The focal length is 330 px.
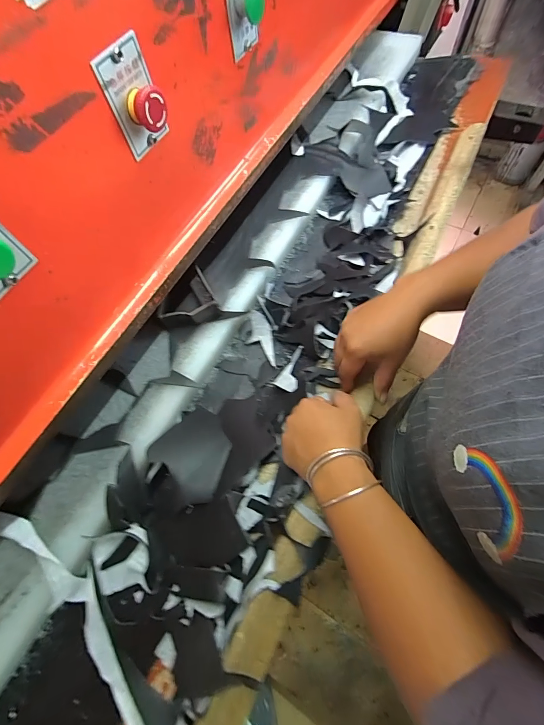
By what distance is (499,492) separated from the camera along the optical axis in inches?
7.06

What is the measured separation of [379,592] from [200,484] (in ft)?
0.784

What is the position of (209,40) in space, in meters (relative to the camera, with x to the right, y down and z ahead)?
(-0.074, -0.379, 0.394)

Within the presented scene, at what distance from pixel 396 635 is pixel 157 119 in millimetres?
496

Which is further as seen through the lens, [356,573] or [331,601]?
[331,601]

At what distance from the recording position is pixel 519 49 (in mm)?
1514

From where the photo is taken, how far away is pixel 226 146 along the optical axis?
1.835 feet

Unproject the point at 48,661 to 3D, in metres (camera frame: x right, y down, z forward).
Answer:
(-0.248, 0.331, 0.372)

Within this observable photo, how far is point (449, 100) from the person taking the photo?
0.695 meters

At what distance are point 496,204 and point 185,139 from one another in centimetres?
199.4

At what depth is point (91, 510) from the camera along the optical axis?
16.15 inches

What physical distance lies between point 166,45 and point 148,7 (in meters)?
0.032

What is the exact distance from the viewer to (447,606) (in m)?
0.231

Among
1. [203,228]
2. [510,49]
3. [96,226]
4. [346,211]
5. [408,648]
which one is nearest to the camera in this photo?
[408,648]

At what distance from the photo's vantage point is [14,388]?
0.356 meters

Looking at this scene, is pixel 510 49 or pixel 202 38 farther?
pixel 510 49

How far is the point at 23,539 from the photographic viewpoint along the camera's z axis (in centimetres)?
38.4

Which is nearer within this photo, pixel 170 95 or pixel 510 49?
pixel 170 95

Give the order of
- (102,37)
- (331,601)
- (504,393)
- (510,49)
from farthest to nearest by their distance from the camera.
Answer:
(510,49)
(331,601)
(102,37)
(504,393)

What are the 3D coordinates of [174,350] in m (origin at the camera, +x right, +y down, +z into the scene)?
(-0.144, -0.018, 0.495)

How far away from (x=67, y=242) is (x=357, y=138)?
1.960 feet

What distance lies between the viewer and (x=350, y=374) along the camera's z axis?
1.301ft

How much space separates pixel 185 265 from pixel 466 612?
0.476 m
